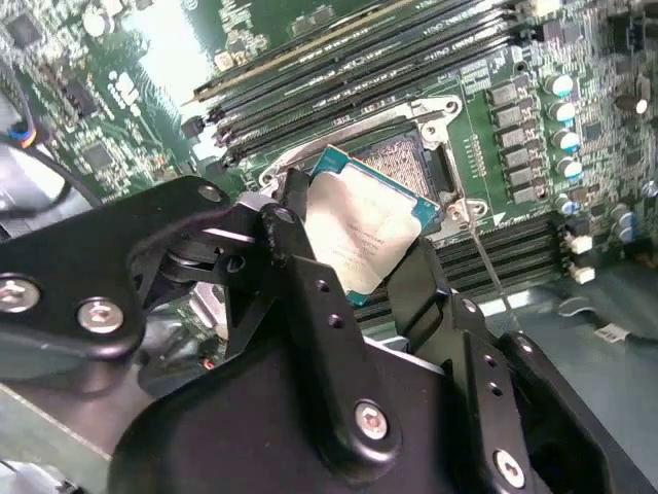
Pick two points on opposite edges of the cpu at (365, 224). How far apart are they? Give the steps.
True size ≈ 4.6 cm
Edges: (312, 171), (400, 259)
Size in the image = √((400 − 312)² + (259 − 171)²) = 124 px
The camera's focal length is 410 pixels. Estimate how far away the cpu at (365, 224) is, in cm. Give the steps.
Depth = focal length × true size / size in the image = 410 × 4.6 / 124 = 15.2 cm
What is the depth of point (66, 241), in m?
0.07
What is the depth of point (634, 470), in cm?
8.4
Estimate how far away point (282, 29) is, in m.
0.17
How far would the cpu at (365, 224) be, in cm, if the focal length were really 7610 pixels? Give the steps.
Depth = focal length × true size / size in the image = 7610 × 4.6 / 124 = 282.3 cm
